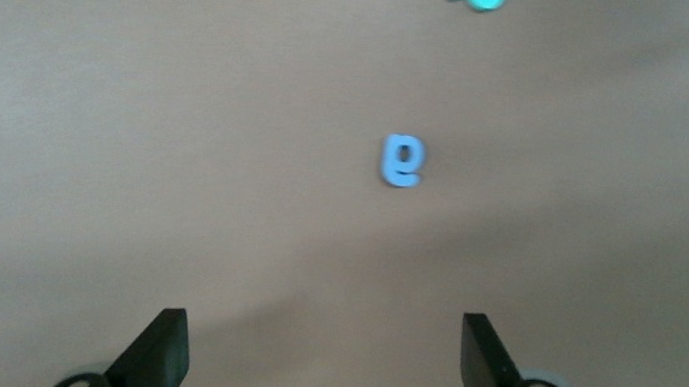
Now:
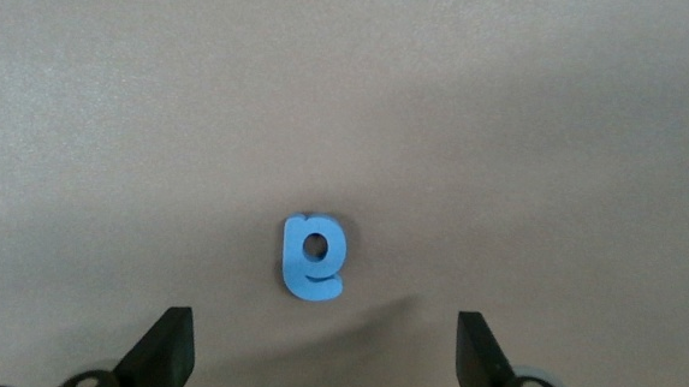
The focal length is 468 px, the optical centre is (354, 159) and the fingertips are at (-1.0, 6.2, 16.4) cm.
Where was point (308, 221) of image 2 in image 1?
[401, 137]
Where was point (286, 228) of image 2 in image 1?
[386, 141]
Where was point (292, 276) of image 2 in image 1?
[387, 169]
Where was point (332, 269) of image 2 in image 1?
[414, 168]
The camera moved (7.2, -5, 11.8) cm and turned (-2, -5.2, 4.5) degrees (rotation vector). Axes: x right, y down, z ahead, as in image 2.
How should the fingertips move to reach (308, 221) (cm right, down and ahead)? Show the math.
Same point in image 1: (401, 137)
Lens distortion: small
With the camera's turn undone = (401, 137) rotated by (2, 5.2, -4.5) degrees = (442, 115)
Disparity in x = 442 − 308 = 134 px
Pixels from centre = 442 − 354 = 88 px
Depth = (focal length × move right − pixels from centre × move ahead) ÷ disparity = (468 × 7.2 − 88 × 11.8) ÷ 134 = (3369.6 − 1038.4) ÷ 134 = 2331.2 ÷ 134 = 17.4 cm
Right of the camera = (x − centre x) × depth ÷ focal length = (308 − 354) × 17.4 ÷ 468 = -1.7 cm
Down from the camera = (y − centre y) × depth ÷ focal length = (221 − 159) × 17.4 ÷ 468 = 2.3 cm
Offset = (right, down, depth) − fingertips = (-1.7, 2.3, 17.4) − (-1.0, 6.2, 16.4) = (-0.7, -3.9, 1.0) cm
Between the fingers? no
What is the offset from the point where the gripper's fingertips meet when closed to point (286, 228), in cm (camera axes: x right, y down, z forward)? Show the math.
Same point in image 1: (386, 141)
Lens distortion: small
With the camera's turn undone = (386, 141) rotated by (2, 5.2, -4.5) degrees = (427, 120)
Disparity in x = 427 − 286 = 141 px
Pixels from centre = 427 − 354 = 73 px
Depth = (focal length × move right − pixels from centre × move ahead) ÷ disparity = (468 × 7.2 − 73 × 11.8) ÷ 141 = (3369.6 − 861.4) ÷ 141 = 2508.2 ÷ 141 = 17.8 cm
Right of the camera = (x − centre x) × depth ÷ focal length = (286 − 354) × 17.8 ÷ 468 = -2.6 cm
Down from the camera = (y − centre y) × depth ÷ focal length = (228 − 159) × 17.8 ÷ 468 = 2.6 cm
Offset = (right, down, depth) − fingertips = (-2.6, 2.6, 17.8) − (-1.0, 6.2, 16.4) = (-1.6, -3.6, 1.4) cm
Between the fingers? no
